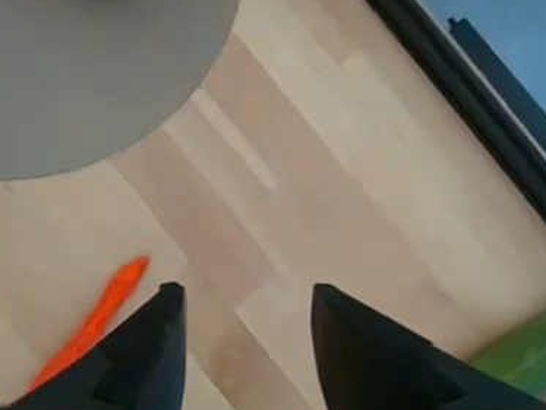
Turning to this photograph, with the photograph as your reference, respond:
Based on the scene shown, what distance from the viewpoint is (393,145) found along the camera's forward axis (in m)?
0.397

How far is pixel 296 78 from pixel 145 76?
4.72 inches

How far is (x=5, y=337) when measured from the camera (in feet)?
1.096

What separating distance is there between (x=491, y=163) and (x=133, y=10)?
0.311 meters

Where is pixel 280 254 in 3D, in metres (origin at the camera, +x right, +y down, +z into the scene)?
(0.005, 0.039, 0.377)

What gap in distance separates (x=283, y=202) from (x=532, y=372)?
0.730 feet

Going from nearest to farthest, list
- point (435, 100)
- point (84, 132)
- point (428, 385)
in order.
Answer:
point (428, 385) < point (84, 132) < point (435, 100)

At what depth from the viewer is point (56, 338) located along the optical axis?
1.119 ft

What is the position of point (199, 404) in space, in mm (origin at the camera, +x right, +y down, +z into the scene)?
(-57, 156, 358)

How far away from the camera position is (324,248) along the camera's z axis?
1.257 feet

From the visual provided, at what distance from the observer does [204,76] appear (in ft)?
1.229

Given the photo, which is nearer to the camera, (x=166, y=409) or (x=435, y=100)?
(x=166, y=409)

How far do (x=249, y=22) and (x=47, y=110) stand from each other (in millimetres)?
175

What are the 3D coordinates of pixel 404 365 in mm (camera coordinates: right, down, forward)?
(18, 23, 69)

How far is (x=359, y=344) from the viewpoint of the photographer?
78 mm

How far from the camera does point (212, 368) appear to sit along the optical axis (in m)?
0.362

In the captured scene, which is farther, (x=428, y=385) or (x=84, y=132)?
(x=84, y=132)

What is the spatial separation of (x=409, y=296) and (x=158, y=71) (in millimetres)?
268

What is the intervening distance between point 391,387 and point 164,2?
1.219ft

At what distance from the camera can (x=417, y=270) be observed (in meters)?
0.395

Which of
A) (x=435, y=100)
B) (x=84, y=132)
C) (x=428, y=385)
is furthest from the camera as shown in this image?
(x=435, y=100)

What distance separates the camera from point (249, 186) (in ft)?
1.233

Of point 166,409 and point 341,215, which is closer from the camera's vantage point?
point 166,409
